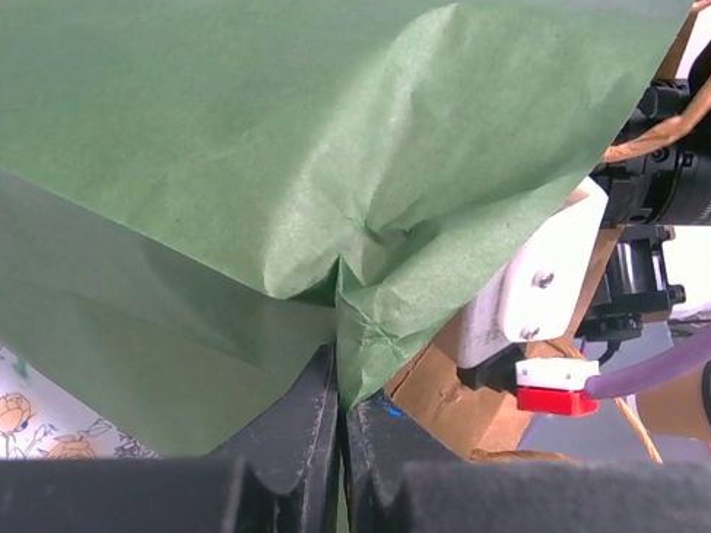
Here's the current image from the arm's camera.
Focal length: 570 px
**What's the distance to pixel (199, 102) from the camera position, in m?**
0.148 metres.

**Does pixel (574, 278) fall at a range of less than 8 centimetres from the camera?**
No.

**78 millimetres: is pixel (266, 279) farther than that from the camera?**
Yes.

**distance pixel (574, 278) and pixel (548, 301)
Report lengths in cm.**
1.0 centimetres.

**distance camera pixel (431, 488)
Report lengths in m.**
0.038 metres.

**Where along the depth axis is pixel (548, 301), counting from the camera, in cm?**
15.5 centimetres.

